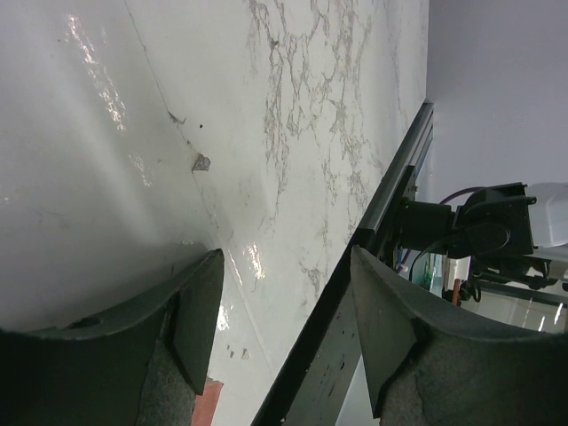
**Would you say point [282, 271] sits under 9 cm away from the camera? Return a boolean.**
false

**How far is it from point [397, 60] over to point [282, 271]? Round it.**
Around 29 cm, point to point.

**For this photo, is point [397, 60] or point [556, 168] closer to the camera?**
Point [397, 60] is the nearer one.

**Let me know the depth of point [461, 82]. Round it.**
Roughly 60 cm.

